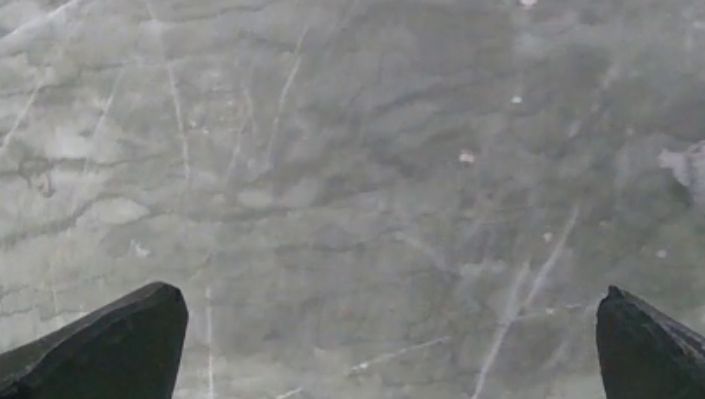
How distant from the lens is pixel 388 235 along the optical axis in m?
0.217

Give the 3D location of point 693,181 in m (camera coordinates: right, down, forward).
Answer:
(0.090, -0.005, 0.190)

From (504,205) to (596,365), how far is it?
5.3 centimetres

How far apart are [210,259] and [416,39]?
8.9 centimetres

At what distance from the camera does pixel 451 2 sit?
0.739ft

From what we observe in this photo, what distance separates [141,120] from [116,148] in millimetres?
11

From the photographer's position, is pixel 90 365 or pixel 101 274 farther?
pixel 101 274

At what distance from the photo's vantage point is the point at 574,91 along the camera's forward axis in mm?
219

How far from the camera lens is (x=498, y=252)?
214 mm

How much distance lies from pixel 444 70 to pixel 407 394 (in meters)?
0.095

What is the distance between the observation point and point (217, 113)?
226 mm

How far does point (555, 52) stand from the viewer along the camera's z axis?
0.725 feet

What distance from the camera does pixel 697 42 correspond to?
8.59 inches

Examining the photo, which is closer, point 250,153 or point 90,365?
point 90,365

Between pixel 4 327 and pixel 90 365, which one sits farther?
pixel 4 327

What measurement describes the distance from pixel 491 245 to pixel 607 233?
3.4 cm

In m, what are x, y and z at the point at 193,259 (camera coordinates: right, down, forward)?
(-0.045, 0.017, 0.220)

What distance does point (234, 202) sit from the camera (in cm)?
22.2

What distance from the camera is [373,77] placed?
224mm

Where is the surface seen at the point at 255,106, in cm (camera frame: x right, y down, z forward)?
(-2.8, -2.7, 22.5)

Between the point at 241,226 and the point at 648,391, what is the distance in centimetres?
13.6
